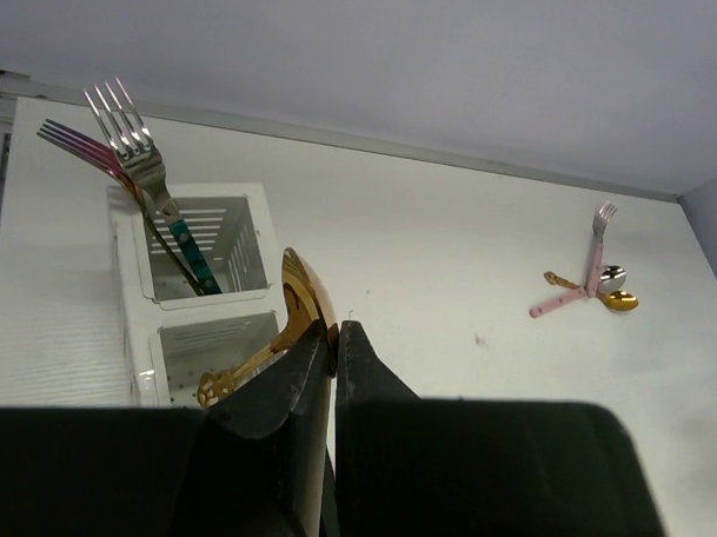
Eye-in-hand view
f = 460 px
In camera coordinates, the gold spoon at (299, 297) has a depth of 153 millimeters.
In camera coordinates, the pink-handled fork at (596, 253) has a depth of 709 millimeters.
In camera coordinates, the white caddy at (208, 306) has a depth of 292 millimeters.
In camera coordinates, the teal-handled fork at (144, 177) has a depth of 284 millimeters.
